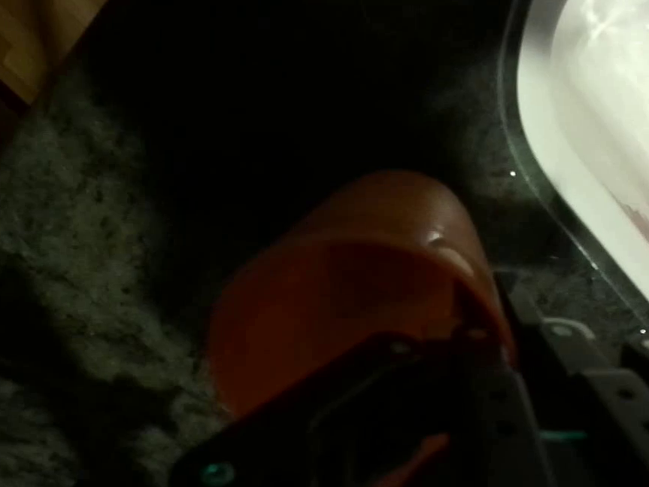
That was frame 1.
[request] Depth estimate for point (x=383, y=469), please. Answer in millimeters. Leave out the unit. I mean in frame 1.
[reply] 117
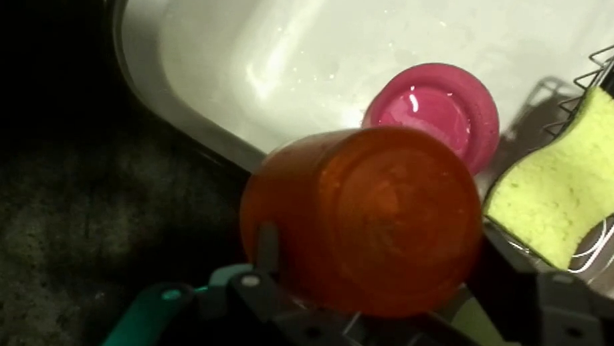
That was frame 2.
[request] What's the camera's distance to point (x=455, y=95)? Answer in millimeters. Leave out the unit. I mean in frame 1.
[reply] 196
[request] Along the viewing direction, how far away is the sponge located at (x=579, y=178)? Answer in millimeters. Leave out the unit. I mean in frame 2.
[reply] 352
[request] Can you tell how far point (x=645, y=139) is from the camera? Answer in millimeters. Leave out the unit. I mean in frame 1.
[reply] 376
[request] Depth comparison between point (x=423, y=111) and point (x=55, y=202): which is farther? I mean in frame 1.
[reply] point (x=55, y=202)
